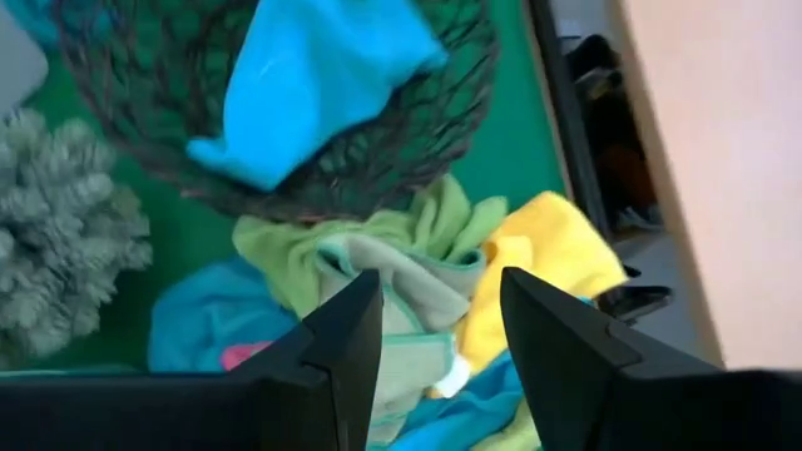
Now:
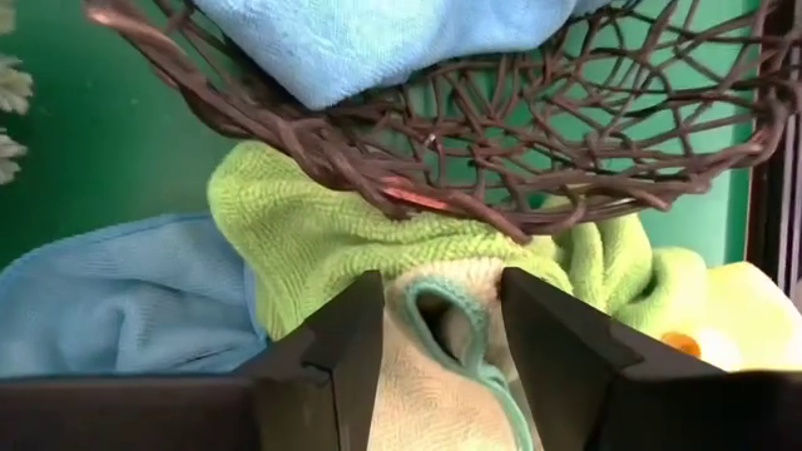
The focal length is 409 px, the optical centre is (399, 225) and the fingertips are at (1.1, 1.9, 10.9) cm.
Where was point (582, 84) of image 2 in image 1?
[413, 125]
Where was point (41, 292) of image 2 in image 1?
[171, 313]
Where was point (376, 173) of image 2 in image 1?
[296, 211]
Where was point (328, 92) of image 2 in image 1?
[273, 182]
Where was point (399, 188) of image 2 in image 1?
[305, 215]
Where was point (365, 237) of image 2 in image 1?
[300, 239]
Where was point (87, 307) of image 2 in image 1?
[191, 316]
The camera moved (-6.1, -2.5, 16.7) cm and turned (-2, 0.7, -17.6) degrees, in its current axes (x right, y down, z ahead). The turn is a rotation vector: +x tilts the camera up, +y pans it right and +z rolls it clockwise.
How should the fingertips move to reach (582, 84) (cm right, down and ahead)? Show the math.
Same point in image 1: (413, 125)
Lens distortion: small
With the camera's turn undone = (413, 125) rotated by (2, -0.7, 17.6) degrees = (440, 118)
Shift in x = 440 − 582 = -142 px
Pixels from centre = 440 − 399 = 41 px
Depth = (focal length × move right − pixels from centre × move ahead) / shift = (409 × (-6.1) − 41 × 16.7) / (-142) = (-2494.9 − 684.7) / (-142) = -3179.6 / (-142) = 22.4 cm
Right of the camera = (x − centre x) × depth / focal length = (582 − 399) × 22.4 / 409 = 10.0 cm
Down from the camera = (y − centre y) × depth / focal length = (84 − 225) × 22.4 / 409 = -7.7 cm
From the fingertips = (right, down, depth) − fingertips = (10.0, -7.7, 22.4) − (1.1, 1.9, 10.9) = (8.9, -9.6, 11.5) cm
Between the fingers? no
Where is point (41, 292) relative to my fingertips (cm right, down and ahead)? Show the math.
Same point in image 1: (171, 313)
Lens distortion: small
With the camera's turn undone = (171, 313) rotated by (2, -0.7, 17.6) degrees = (151, 225)
Shift in x = 151 − 41 = 110 px
Pixels from centre = 151 − 399 = -248 px
Depth = (focal length × move right − pixels from centre × move ahead) / shift = (409 × (-6.1) − (-248) × 16.7) / 110 = (-2494.9 − (-4141.6)) / 110 = 1646.7 / 110 = 15.0 cm
Right of the camera ≈ -13.3 cm
Down from the camera ≈ 2.5 cm
From the fingertips = (right, down, depth) − fingertips = (-13.3, 2.5, 15.0) − (1.1, 1.9, 10.9) = (-14.4, 0.6, 4.1) cm
Between the fingers? no
